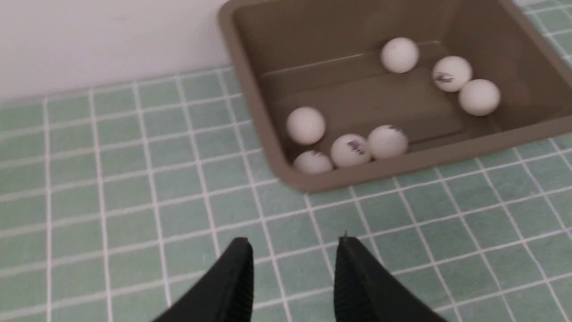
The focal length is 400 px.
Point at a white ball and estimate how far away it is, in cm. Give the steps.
Pixel: (400, 52)
Opposite edges: (383, 63), (417, 46)
Apparent size = sqrt((417 - 383)**2 + (63 - 46)**2) = 38 px
True size ~ 4.3 cm
Depth = focal length * true size / apparent size = 400 * 4.3 / 38 = 45.3 cm
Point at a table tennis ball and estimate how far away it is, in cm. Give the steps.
Pixel: (479, 94)
Opposite edges: (465, 83), (493, 111)
Apparent size = sqrt((493 - 465)**2 + (111 - 83)**2) = 40 px
True size ~ 4.2 cm
Depth = focal length * true size / apparent size = 400 * 4.2 / 40 = 42.0 cm
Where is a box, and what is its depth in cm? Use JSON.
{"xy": [304, 44], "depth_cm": 45.6}
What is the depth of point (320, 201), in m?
0.40
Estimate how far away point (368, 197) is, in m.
0.41
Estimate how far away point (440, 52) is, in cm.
50.3
